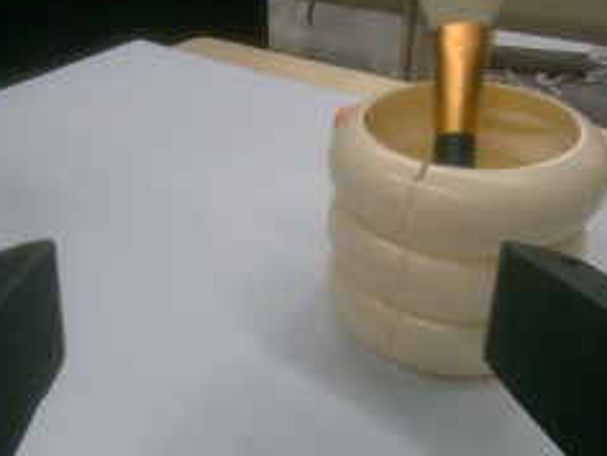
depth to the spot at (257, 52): 65.7 centimetres
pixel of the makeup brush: (462, 44)
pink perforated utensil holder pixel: not in the image
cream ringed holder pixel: (467, 242)
